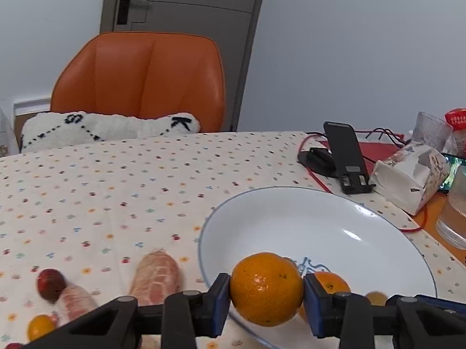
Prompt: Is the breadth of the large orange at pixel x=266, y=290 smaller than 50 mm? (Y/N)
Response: Y

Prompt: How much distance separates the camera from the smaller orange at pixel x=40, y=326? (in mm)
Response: 146 mm

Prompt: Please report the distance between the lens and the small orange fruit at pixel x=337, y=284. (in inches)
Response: 8.4 in

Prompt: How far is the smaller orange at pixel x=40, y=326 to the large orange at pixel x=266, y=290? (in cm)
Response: 15.9 cm

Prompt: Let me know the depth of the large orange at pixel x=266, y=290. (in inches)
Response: 5.2 in

